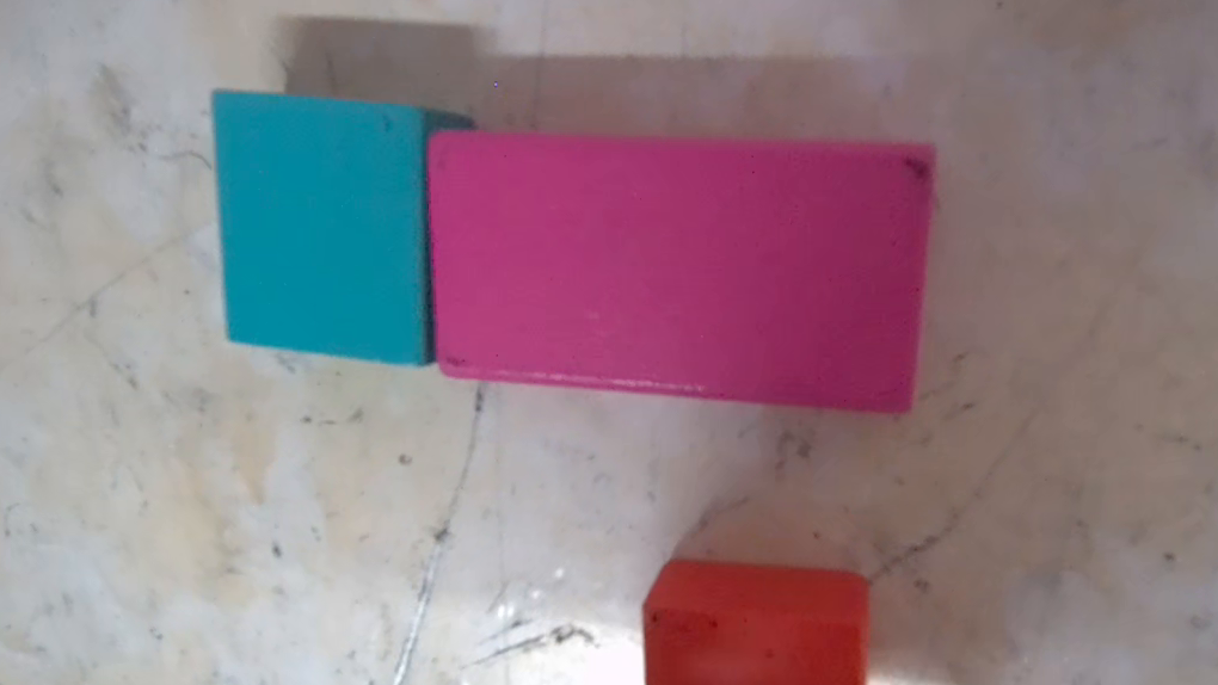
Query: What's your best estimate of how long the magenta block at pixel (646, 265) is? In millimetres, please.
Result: about 61 mm
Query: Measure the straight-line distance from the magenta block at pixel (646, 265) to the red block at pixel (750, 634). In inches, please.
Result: about 1.8 in
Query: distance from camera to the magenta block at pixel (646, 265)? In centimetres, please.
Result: about 9.8 cm
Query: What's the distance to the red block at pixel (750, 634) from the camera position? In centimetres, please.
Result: about 10.6 cm
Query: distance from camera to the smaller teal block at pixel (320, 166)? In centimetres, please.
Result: about 10.3 cm
